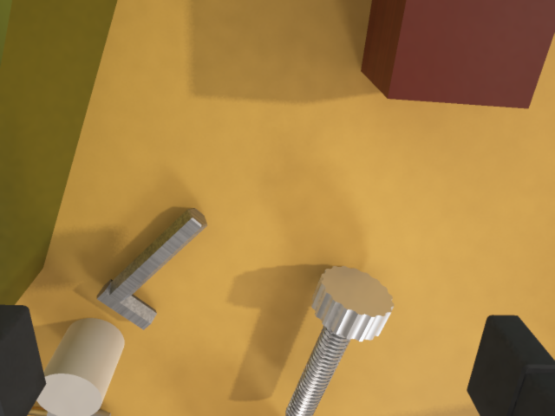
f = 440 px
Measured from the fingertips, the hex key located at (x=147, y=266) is 3 inches away.
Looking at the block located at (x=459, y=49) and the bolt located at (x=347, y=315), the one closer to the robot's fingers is the bolt.
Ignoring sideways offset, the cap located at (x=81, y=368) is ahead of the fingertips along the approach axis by 2 inches.
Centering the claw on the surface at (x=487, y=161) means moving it 3 inches to the right and 1 inch up.
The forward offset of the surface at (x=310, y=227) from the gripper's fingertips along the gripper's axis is 3 inches.
